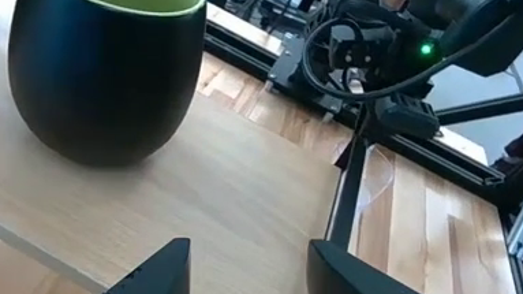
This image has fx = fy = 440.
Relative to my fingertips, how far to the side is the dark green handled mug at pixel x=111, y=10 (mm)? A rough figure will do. 56mm to the left
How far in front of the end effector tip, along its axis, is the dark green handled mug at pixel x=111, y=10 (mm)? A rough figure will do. 109mm
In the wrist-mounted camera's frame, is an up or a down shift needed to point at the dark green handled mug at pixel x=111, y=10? up
